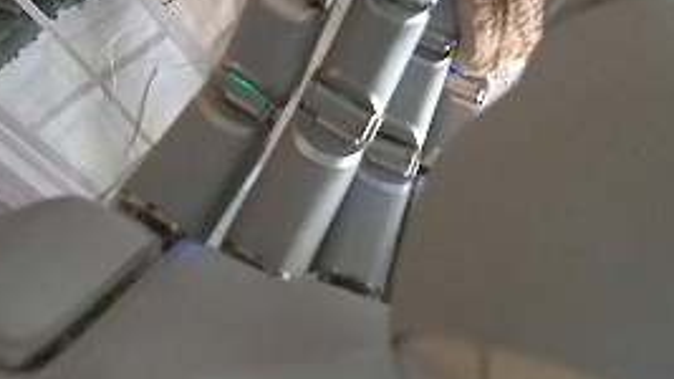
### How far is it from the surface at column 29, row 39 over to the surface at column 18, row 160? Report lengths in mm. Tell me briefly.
127 mm or so.

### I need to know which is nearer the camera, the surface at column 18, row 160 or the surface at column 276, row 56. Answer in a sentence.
The surface at column 276, row 56 is closer to the camera.

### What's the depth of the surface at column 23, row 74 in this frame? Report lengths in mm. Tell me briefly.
579 mm.

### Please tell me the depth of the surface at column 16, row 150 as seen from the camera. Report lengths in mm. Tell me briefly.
615 mm.

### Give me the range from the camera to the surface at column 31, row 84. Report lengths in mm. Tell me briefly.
587 mm from the camera.

